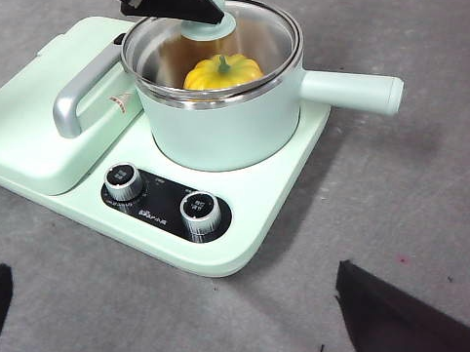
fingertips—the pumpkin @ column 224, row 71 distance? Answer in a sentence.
The gap is 0.338 m.

